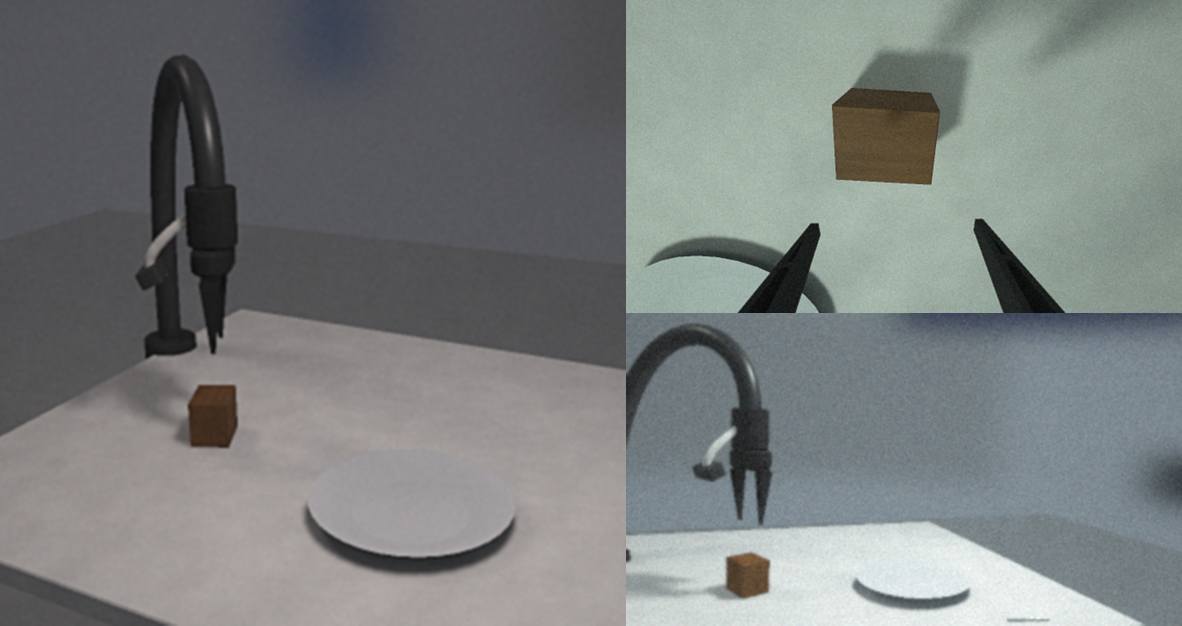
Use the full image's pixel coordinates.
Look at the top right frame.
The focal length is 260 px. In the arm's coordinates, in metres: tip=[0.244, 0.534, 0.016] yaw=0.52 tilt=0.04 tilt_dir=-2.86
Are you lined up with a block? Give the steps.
Block: pixel (885, 136)
Going straight down, the gripper lands at: (900, 161)
Offset right in the image ≈ -0.010 m
Offset up in the image ≈ 0.017 m
Image right, in the arm's axes = (cos(yaw), sin(yaw)) = (cos(0.52), sin(0.52)) = (0.868, 0.497)
Image up, in the arm's axes = (-sin(yaw), cos(yaw)) = (-0.497, 0.868)
Move = offset right * image right + offset up * image up = -0.010 * (0.868, 0.497) + 0.017 * (-0.497, 0.868) = (-0.017, 0.010) m
Goal = tip + move = (0.244, 0.534) + (-0.017, 0.010) = (0.227, 0.544) m
Distance to move = sqrt((-0.017)^2 + 0.010^2) = 0.01972 m
Lined up (within 0.02 m)? 0.01972 < 0.02, so yes
